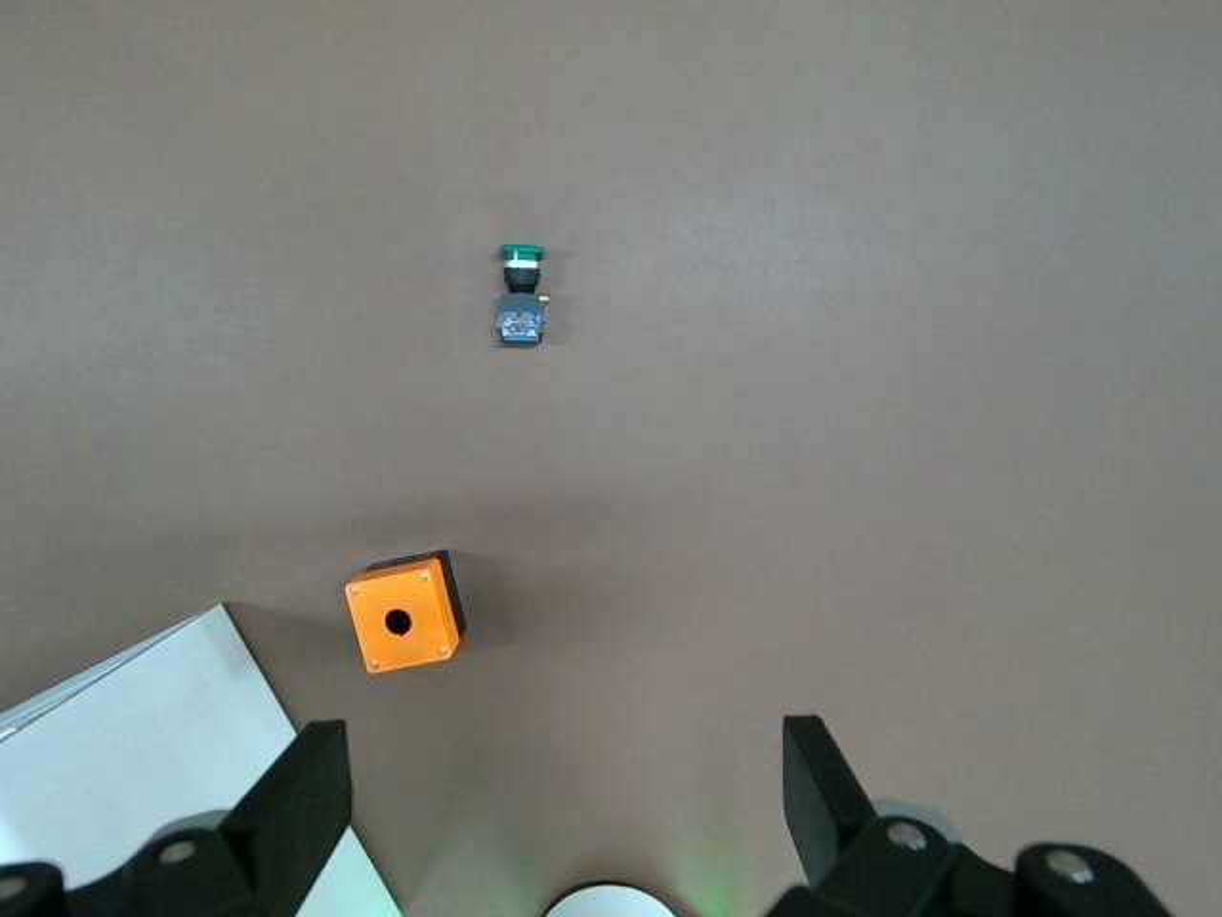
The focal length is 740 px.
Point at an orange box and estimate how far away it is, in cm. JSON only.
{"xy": [409, 621], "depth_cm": 60.1}
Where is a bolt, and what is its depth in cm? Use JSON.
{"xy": [1066, 864], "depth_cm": 9.5}
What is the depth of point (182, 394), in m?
0.64
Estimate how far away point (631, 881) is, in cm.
70.0
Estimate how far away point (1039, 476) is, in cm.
63.6
